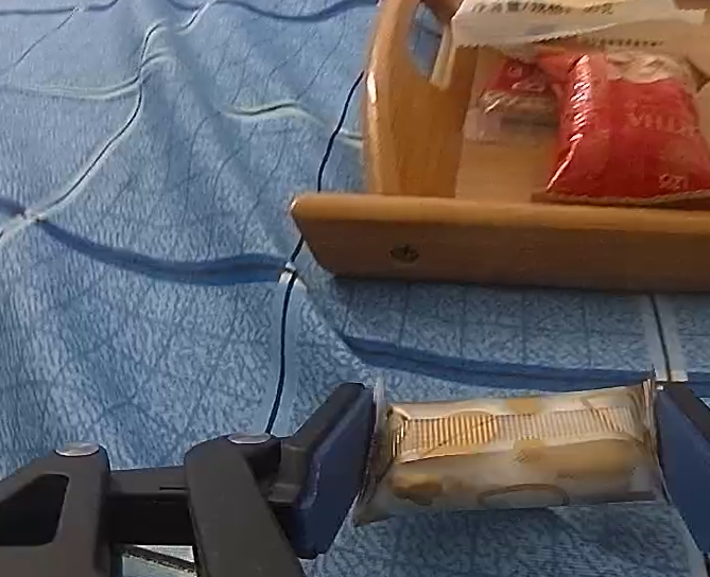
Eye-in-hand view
**How far into the scene is the point at (631, 322), counting from the camera?**
0.207 m.

**I'm checking: the point at (118, 339) further than 0.28 m from the camera?**
No.

**How far does the camera sit from the point at (312, 3)?**
0.392 m.

**What distance separates the point at (631, 349) from the camera?**
0.199 m.

**Judging by depth only, is the point at (4, 220) nearer to the viewer than the point at (247, 472)?**
No.

**Tell me how far into the scene the point at (236, 469) sits, measured from the camera.**
0.098 m.

